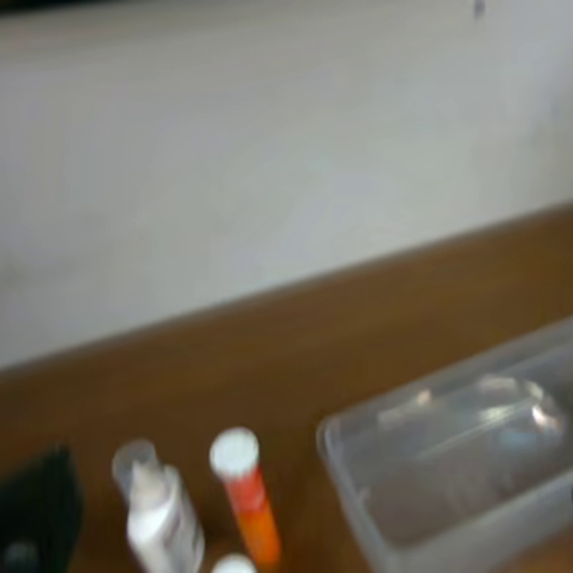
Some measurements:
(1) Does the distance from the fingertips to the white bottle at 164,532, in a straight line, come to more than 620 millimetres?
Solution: no
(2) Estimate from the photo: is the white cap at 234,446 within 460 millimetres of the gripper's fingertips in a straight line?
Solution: yes
